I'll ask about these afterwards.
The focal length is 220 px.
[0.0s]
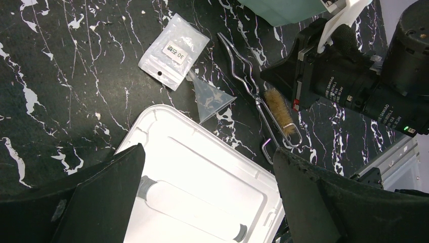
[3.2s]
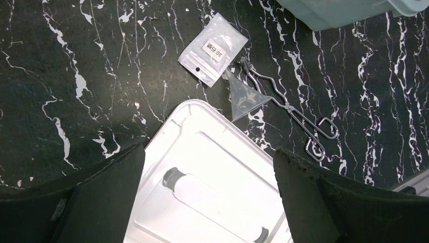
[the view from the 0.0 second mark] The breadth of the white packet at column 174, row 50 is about 58 millimetres.
